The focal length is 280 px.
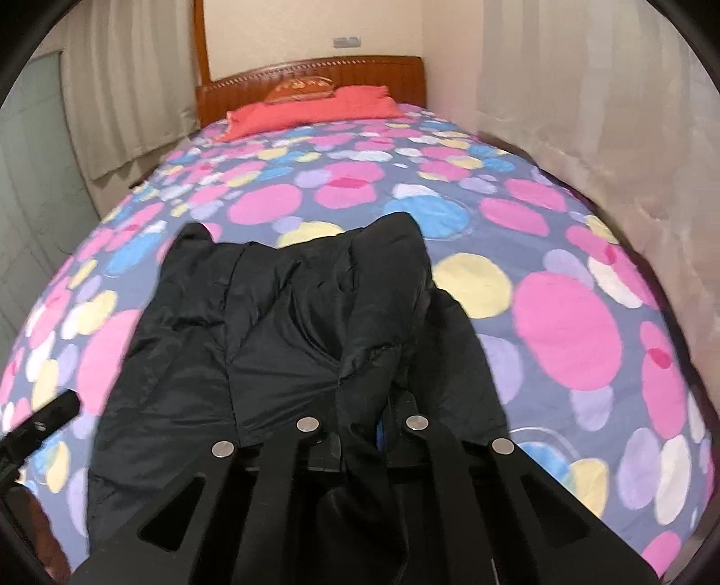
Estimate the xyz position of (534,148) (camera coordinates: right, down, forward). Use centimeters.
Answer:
(45.8, -41.4, 55.3)

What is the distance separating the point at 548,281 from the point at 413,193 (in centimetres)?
29.1

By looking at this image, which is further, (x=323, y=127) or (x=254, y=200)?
(x=323, y=127)

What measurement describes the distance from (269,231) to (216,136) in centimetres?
127.6

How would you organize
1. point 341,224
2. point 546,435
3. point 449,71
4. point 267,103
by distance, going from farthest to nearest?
point 267,103 > point 449,71 > point 341,224 > point 546,435

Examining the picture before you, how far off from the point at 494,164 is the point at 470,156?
78 millimetres

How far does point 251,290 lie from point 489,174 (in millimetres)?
593

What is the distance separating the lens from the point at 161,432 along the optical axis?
0.162 m

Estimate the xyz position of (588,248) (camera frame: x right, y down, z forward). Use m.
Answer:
(0.385, -0.092, 0.352)

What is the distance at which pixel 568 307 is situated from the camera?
27.3cm

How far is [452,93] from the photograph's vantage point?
3.280 feet

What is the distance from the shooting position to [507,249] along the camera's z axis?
352mm

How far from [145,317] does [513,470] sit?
321mm

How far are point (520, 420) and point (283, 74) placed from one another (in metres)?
1.897

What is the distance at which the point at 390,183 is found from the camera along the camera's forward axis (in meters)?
0.512

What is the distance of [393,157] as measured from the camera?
2.075 ft

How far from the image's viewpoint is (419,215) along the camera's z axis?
1.391ft

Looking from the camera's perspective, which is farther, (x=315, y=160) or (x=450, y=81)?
(x=450, y=81)

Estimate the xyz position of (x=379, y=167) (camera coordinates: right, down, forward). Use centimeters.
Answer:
(3.5, -30.9, 58.0)

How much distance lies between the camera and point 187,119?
1.227 m

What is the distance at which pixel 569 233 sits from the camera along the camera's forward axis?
384 mm

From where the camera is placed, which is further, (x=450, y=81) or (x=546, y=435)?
(x=450, y=81)

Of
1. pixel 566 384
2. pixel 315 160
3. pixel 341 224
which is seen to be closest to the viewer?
pixel 566 384
